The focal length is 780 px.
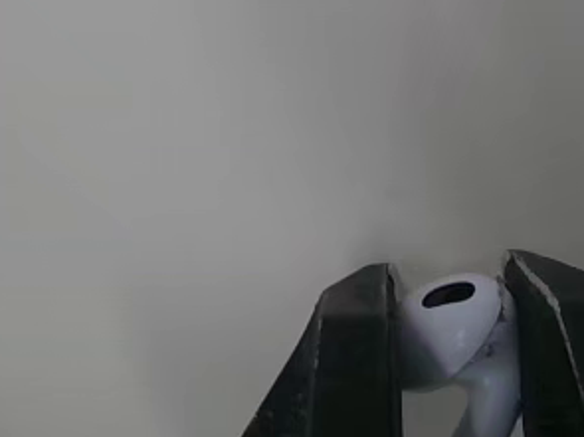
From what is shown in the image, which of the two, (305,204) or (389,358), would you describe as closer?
(389,358)

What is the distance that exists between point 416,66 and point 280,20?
0.058 ft

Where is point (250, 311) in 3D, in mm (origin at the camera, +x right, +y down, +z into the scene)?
(-5, 12, 104)

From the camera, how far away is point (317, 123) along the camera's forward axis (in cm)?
9.7

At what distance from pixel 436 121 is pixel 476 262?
0.019 meters

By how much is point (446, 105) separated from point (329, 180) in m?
0.018

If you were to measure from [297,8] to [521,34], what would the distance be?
0.091 ft

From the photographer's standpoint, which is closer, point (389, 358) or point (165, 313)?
point (389, 358)

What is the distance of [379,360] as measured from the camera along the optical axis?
0.073m

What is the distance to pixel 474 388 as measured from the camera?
0.301 ft

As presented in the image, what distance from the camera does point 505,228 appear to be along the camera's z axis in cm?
9.5

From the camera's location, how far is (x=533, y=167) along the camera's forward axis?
0.093 m

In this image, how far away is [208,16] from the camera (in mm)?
97

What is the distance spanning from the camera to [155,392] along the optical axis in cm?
11.0

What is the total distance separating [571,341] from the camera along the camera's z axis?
0.234 feet

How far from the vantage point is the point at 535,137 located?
0.093m

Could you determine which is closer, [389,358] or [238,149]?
[389,358]

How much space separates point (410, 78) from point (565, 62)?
1.9 centimetres

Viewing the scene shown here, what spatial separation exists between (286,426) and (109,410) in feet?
0.162

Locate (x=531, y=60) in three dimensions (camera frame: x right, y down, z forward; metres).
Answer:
(0.029, -0.020, 0.091)

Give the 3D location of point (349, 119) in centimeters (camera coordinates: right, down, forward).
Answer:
(0.7, -1.3, 9.6)
